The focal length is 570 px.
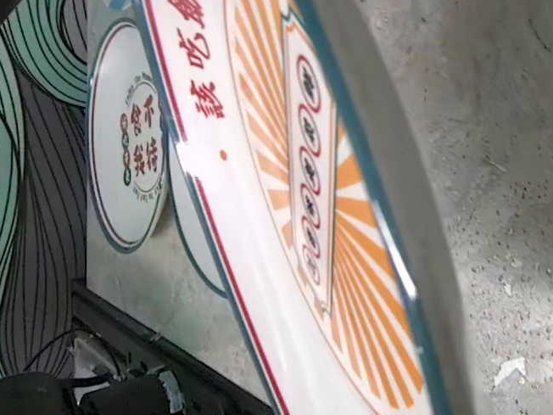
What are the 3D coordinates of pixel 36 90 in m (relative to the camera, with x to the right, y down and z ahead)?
(-0.262, -0.135, 0.799)

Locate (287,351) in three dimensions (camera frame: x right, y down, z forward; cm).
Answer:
(0.7, 4.8, 22.2)

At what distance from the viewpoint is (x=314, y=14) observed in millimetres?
64

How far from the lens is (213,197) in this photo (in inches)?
9.59

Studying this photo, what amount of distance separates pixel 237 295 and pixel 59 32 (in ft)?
2.120

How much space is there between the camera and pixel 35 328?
2.750 feet

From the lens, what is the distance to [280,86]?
0.165 meters

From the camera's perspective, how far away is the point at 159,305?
61.3 cm

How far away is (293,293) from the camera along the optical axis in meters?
0.211

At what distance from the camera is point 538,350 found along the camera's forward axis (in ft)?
0.779

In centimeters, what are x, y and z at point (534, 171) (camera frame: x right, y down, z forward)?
(11.0, -1.3, 23.0)

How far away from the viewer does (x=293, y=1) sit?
6.6 centimetres

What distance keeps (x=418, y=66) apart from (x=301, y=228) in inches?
5.46

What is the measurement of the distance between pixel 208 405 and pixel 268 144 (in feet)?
1.158

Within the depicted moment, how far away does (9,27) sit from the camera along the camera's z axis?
0.779 m
